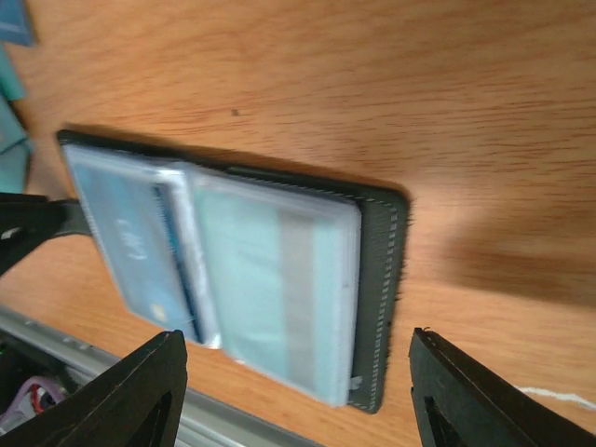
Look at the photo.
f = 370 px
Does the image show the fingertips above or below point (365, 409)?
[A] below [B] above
[B] above
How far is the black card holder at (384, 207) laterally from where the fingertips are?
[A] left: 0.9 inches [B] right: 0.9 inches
[B] right: 0.9 inches
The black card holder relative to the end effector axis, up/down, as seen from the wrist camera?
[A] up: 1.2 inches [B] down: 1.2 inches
[A] up: 1.2 inches
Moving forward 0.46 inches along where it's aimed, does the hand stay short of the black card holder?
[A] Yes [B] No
[A] Yes
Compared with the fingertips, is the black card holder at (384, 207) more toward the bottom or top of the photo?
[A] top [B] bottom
[A] top
